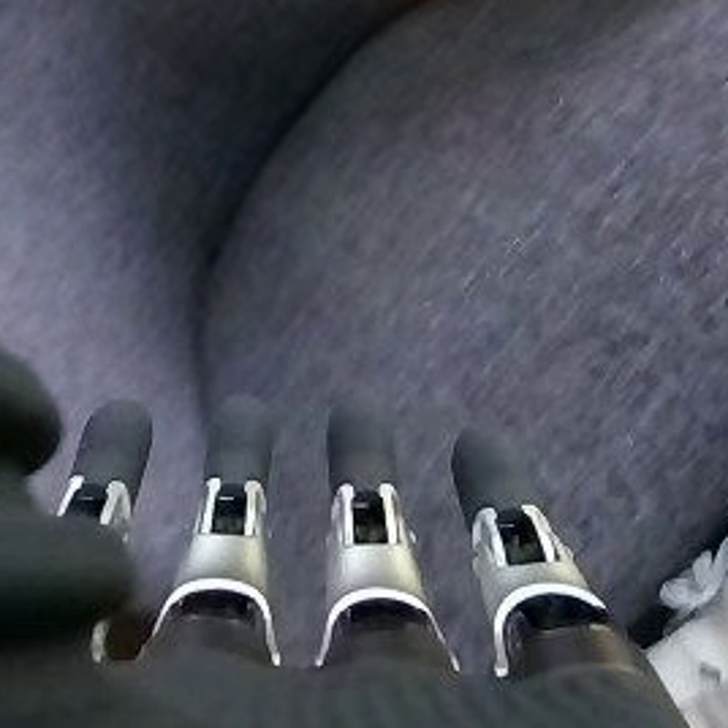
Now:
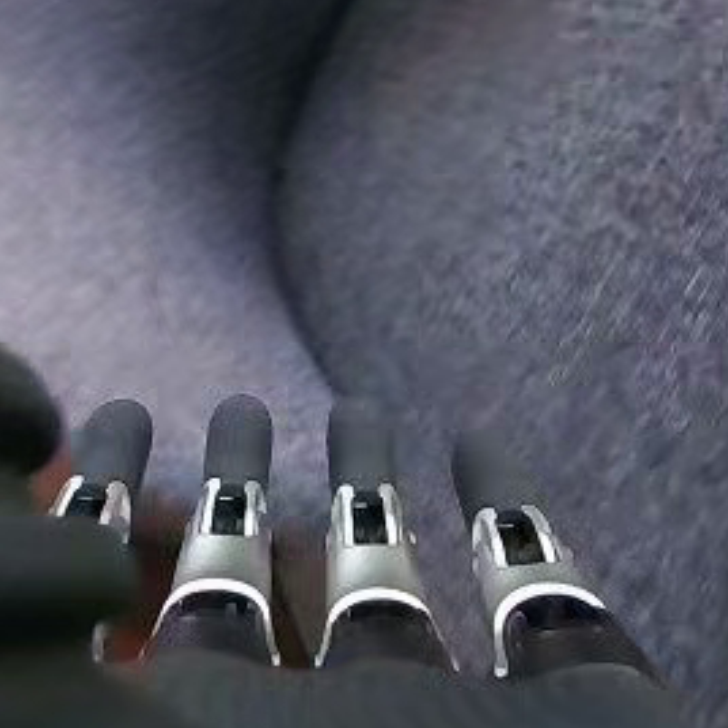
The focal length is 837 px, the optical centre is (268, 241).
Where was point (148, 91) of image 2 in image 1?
[102, 164]
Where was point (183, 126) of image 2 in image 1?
[130, 200]
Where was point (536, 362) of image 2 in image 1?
hidden
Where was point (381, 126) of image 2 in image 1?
[302, 242]
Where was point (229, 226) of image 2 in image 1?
[156, 302]
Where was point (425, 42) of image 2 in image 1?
[349, 177]
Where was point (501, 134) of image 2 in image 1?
[389, 287]
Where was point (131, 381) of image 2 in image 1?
hidden
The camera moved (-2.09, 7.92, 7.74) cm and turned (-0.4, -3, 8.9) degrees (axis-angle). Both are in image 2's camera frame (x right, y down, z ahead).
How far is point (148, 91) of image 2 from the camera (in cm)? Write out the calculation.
Same point in image 1: (102, 164)
Lens distortion: small
With the camera's turn undone = (102, 164) rotated by (0.4, 3, -8.9) degrees = (137, 182)
Disparity in y = 182 - 91 = 91 px
Pixels from centre = 182 - 241 = -59 px
Depth = (focal length * move down - pixels from centre * move ahead) / disparity = (837 * 7.92 - (-59) * 7.74) / 91 = (6629.04 - (-456.66)) / 91 = 7085.7 / 91 = 77.9 cm
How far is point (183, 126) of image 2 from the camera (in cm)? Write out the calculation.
Same point in image 1: (130, 200)
Lens distortion: small
With the camera's turn undone = (130, 200) rotated by (0.4, 3, -8.9) degrees = (169, 213)
Disparity in y = 213 - 126 = 87 px
Pixels from centre = 213 - 241 = -28 px
Depth = (focal length * move down - pixels from centre * move ahead) / disparity = (837 * 7.92 - (-28) * 7.74) / 87 = (6629.04 - (-216.72)) / 87 = 6845.76 / 87 = 78.7 cm
